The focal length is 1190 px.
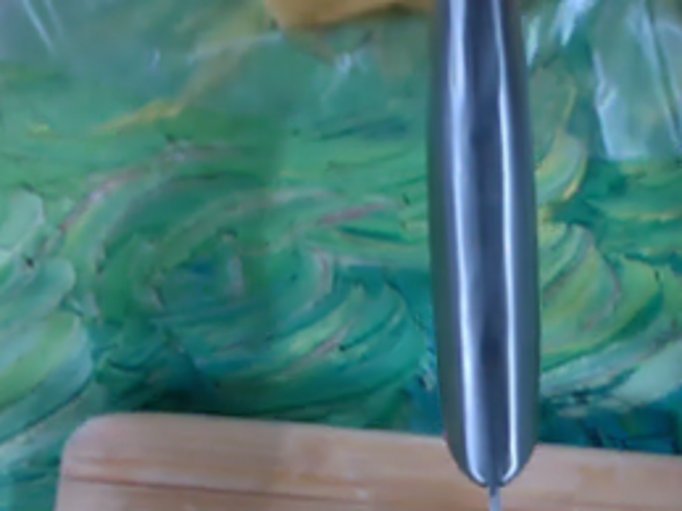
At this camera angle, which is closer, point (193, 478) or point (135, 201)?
point (193, 478)

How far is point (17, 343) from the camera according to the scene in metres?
0.337

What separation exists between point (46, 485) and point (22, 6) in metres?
0.130

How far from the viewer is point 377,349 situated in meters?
0.325

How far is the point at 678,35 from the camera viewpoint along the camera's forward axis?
33.7 centimetres

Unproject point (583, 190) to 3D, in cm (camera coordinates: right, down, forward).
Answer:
(6.4, -2.0, 33.3)

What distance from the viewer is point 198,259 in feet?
1.110

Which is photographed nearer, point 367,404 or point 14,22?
point 367,404

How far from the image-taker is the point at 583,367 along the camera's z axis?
0.317 metres

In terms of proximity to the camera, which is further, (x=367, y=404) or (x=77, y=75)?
(x=77, y=75)

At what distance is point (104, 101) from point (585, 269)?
14.1 centimetres

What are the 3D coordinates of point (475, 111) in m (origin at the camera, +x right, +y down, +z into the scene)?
(0.016, -0.019, 0.153)

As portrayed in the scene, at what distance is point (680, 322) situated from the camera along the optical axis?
319mm

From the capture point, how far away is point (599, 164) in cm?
33.4

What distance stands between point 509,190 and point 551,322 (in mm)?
174

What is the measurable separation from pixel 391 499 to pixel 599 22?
0.145m

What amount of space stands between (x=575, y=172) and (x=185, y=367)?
11.8 centimetres

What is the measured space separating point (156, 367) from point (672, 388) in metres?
0.136

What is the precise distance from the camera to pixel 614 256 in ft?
1.073

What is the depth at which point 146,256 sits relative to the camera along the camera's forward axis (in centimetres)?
34.0

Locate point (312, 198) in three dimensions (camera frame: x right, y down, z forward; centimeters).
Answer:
(-1.0, -1.7, 34.1)
